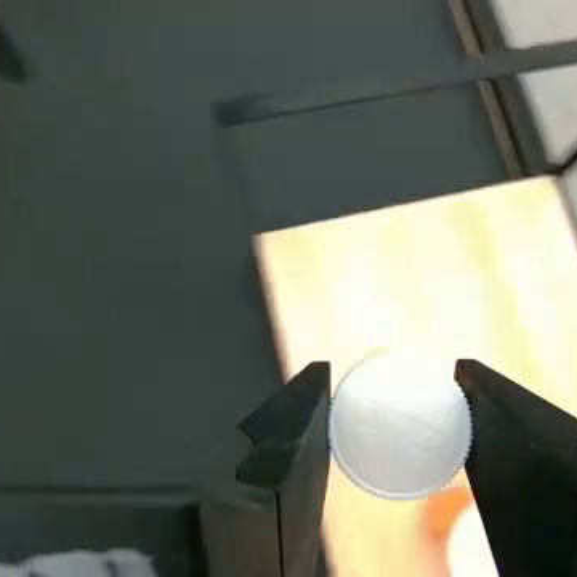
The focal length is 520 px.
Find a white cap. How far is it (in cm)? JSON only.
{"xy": [399, 409], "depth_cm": 9.5}
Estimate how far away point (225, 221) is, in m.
0.369
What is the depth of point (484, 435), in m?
0.087
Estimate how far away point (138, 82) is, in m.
0.392
